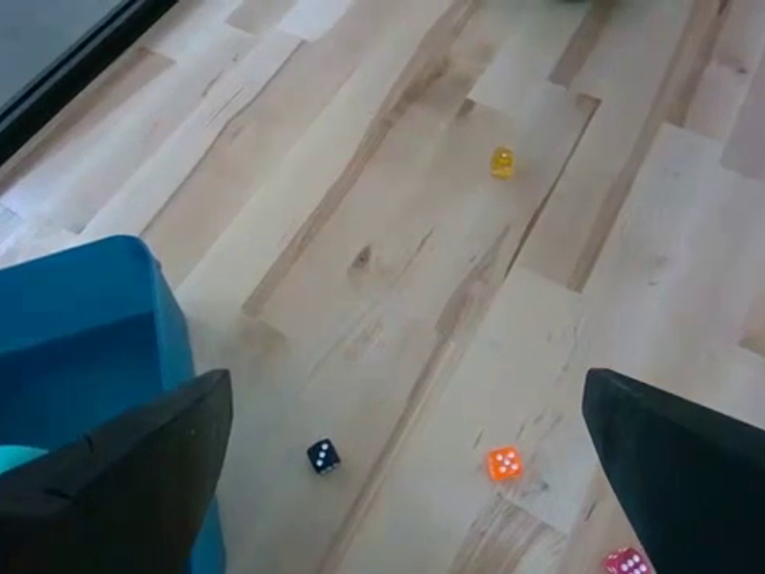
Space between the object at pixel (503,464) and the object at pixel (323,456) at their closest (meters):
0.077 m
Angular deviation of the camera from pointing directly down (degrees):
27°
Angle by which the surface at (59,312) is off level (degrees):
70°
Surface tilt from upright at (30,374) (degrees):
89°
